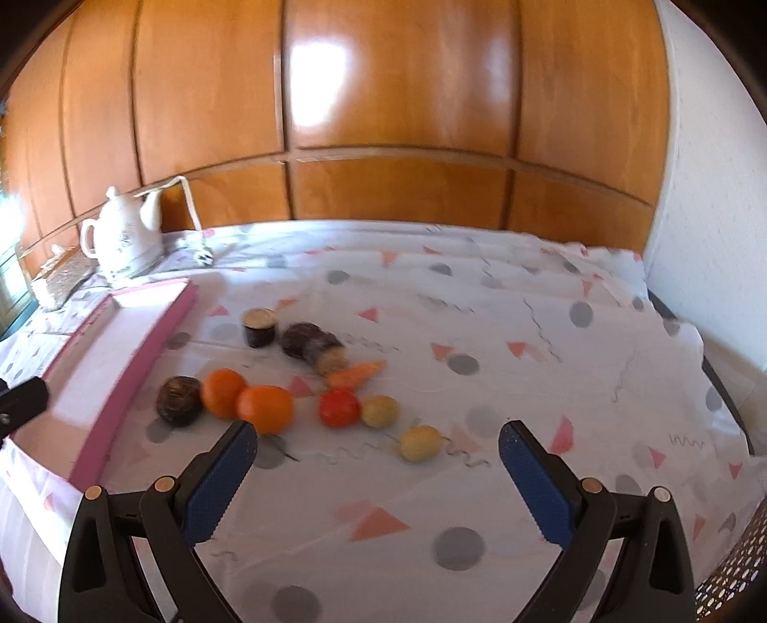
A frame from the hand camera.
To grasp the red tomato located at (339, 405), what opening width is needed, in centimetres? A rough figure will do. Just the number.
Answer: 3
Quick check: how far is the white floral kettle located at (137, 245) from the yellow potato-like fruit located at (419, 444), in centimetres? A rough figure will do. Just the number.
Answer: 57
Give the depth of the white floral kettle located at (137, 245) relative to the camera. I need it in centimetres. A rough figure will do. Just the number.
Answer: 39
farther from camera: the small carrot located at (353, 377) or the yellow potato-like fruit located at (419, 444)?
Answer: small carrot
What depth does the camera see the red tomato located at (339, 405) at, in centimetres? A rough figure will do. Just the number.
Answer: 20
